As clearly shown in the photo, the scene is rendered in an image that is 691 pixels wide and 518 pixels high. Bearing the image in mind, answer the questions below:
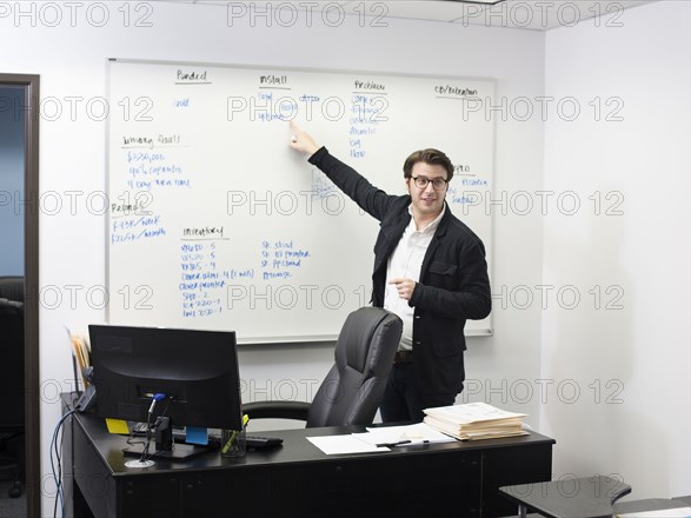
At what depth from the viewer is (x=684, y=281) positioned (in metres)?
3.80

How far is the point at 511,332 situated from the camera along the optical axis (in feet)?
15.4

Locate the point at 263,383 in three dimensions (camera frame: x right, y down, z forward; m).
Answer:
(-0.39, 0.59, 4.26)

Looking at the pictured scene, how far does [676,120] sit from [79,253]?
2647mm

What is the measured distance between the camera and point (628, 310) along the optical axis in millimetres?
4129

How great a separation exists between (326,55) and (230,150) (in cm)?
66

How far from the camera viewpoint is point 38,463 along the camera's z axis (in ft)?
13.1

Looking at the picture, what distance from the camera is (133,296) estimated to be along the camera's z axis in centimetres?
403

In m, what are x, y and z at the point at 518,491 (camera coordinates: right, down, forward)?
(0.43, 0.58, 2.22)

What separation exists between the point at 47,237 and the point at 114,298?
39 centimetres

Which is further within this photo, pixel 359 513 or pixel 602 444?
pixel 602 444

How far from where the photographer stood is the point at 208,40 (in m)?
4.10

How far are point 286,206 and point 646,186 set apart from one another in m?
1.64

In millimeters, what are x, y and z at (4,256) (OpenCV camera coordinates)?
(-2406, -21, 6320)

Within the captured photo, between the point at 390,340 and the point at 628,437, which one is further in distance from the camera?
the point at 628,437

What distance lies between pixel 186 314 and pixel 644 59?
7.73 ft

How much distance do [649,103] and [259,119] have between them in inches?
69.2

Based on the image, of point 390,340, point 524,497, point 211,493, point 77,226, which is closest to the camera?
point 524,497

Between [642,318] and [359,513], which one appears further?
[642,318]

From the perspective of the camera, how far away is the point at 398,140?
4.42 metres

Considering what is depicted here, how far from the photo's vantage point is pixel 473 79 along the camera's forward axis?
454 cm

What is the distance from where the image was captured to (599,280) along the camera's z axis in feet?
14.1

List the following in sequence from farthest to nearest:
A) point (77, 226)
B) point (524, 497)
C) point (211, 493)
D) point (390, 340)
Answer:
point (77, 226), point (390, 340), point (211, 493), point (524, 497)
